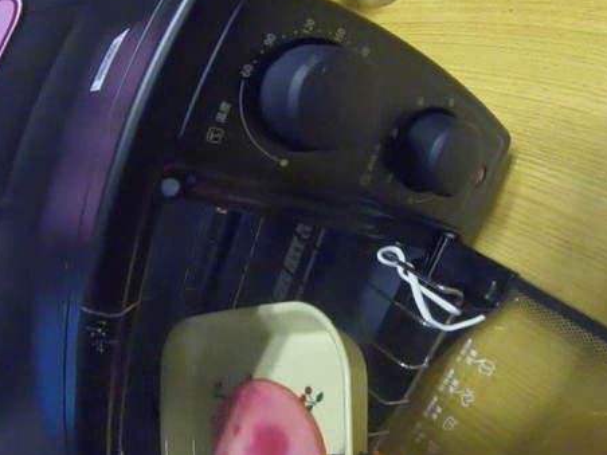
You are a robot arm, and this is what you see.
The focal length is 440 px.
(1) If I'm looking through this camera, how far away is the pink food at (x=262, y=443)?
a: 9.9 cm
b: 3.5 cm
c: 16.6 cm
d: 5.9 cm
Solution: c
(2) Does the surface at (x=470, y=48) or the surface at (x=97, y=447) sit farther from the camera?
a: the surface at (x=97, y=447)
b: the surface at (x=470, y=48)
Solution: b
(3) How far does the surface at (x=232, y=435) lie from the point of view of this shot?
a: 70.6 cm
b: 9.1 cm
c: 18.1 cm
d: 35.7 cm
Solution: c
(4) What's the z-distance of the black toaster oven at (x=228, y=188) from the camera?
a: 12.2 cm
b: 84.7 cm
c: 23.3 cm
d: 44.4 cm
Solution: a
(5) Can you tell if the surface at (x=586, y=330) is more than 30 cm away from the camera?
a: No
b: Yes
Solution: a
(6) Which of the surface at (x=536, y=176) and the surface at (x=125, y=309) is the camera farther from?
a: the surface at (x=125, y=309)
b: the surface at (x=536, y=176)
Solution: b
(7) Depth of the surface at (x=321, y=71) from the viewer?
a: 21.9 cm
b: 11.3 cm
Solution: b
